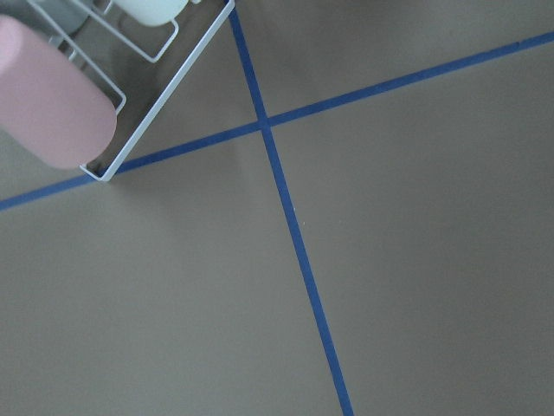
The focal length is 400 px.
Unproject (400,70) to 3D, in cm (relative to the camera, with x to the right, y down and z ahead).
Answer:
(12.3, -14.0, 40.2)

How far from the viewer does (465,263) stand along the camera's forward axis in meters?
0.39

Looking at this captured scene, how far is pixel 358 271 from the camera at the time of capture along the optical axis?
15.54 inches

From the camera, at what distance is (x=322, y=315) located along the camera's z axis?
39.4 centimetres

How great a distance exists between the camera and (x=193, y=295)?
40.0cm

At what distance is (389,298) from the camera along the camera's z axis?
393 millimetres

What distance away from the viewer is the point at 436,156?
397mm

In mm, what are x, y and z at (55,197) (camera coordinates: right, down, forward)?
(-226, -13, 410)

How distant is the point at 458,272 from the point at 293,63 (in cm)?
26.3

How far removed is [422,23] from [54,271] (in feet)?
1.46

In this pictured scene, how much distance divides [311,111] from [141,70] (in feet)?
0.58

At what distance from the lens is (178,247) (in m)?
0.40

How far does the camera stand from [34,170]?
1.351 ft

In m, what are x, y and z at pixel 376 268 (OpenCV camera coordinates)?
(0.097, 0.057, 0.394)

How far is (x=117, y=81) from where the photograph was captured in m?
0.41

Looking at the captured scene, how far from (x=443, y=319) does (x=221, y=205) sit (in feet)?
0.80

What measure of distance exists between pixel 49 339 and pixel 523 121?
51.8 cm

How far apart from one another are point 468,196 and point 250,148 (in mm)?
220
